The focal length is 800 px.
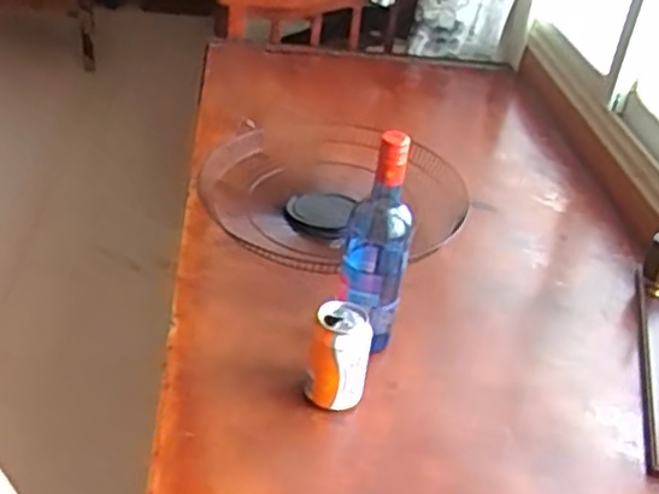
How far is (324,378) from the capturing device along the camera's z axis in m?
0.872

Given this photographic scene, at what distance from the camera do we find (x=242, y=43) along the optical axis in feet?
6.683

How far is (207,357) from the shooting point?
0.979 metres

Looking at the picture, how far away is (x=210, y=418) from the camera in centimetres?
88.4

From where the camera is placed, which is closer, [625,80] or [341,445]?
[341,445]

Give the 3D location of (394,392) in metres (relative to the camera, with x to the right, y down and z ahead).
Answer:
(0.076, 0.169, 0.930)

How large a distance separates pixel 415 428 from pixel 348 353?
0.396ft

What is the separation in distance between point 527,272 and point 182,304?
520 millimetres

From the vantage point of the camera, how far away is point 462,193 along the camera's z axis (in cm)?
128.6

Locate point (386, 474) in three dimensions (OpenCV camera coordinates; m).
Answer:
(0.060, 0.240, 0.842)

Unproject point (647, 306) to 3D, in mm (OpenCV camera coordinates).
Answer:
(469, 88, 1173)

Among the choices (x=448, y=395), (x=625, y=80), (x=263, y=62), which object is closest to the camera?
(x=448, y=395)

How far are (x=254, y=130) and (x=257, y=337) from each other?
0.511 metres

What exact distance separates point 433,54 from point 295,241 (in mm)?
945

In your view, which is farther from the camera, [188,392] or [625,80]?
[625,80]

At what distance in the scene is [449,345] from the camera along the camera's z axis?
3.347 feet

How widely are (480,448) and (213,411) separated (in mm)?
301

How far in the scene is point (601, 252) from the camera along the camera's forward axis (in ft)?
4.201

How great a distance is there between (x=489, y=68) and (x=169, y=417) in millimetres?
1331

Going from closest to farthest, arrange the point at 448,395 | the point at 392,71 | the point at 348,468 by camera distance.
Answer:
the point at 348,468 < the point at 448,395 < the point at 392,71

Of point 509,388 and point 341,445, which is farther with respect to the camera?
point 509,388

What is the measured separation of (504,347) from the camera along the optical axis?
1.041m

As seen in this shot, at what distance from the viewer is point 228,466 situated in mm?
835
